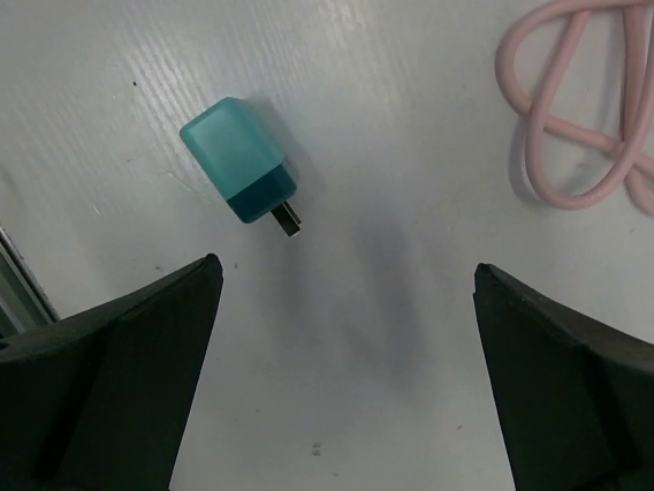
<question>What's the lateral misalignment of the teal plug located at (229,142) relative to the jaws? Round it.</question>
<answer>Left by 5 cm.</answer>
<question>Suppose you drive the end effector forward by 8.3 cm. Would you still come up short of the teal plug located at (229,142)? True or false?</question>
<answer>False.</answer>
